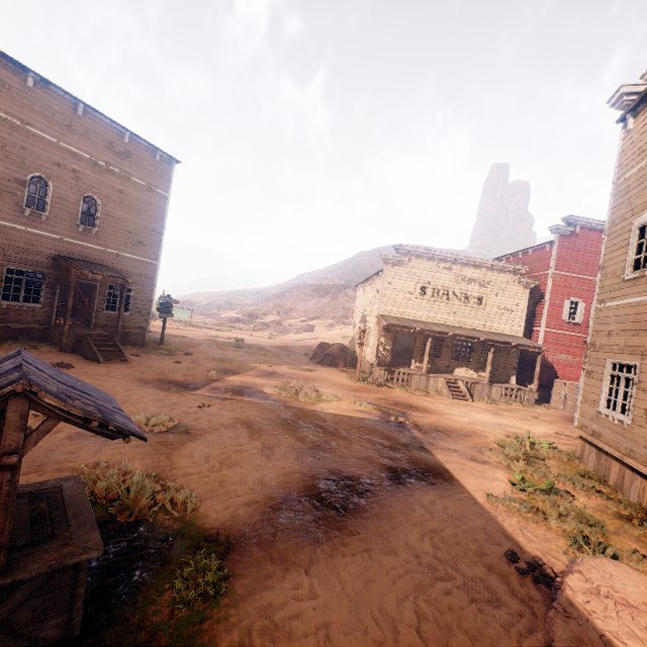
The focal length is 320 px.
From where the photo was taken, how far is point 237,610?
3.42 metres

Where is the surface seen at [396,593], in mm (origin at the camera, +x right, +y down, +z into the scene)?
(898, 3313, 3963)

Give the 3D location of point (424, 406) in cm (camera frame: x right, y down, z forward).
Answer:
(467, 387, 1502)

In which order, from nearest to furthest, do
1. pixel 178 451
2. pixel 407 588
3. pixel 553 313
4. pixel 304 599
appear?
pixel 304 599 → pixel 407 588 → pixel 178 451 → pixel 553 313

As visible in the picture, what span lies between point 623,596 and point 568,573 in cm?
55

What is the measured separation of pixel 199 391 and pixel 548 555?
33.4 feet

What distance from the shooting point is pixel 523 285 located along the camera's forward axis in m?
21.9

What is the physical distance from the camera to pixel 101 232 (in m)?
16.0

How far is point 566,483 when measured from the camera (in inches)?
321

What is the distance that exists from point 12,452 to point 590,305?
2900 centimetres

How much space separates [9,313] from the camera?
13367 millimetres

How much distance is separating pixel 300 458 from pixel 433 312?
16.6 metres

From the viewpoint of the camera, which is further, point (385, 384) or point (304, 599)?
point (385, 384)

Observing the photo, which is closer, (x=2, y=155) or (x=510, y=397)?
(x=2, y=155)

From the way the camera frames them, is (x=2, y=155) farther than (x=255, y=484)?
Yes

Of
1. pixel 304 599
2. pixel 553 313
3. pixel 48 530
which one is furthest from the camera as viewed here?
pixel 553 313

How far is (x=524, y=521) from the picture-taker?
6.07 metres

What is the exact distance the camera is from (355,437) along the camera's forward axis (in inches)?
369

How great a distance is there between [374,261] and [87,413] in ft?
236

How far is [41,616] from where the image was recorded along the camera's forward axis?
2725 millimetres

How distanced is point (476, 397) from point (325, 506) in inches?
670

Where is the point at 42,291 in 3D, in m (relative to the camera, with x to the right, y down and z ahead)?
(-12.34, -1.40, 14.23)

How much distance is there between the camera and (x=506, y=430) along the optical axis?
13.0 metres
